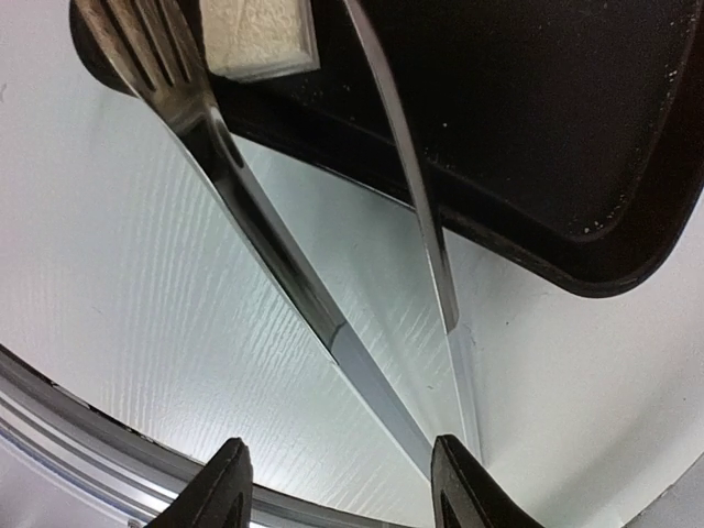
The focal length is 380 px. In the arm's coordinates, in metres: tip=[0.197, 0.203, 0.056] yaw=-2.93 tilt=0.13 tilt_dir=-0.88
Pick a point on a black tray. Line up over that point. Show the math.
Black tray: pixel (550, 110)
Going straight down, the gripper lands at: (350, 338)
Offset right in the image ≈ 0.074 m
Offset up in the image ≈ 0.093 m
Image right, in the arm's axes = (cos(yaw), sin(yaw)) = (cos(-2.93), sin(-2.93)) = (-0.978, -0.210)
Image up, in the arm's axes = (-sin(yaw), cos(yaw)) = (0.210, -0.978)
Move = offset right * image right + offset up * image up = 0.074 * (-0.978, -0.210) + 0.093 * (0.210, -0.978) = (-0.053, -0.106) m
Goal = tip + move = (0.197, 0.203) + (-0.053, -0.106) = (0.144, 0.097) m
Distance to move = sqrt((-0.053)^2 + (-0.106)^2) = 0.119 m
Lined up to begin with (within 0.02 m)? 0.119 >= 0.02, so no
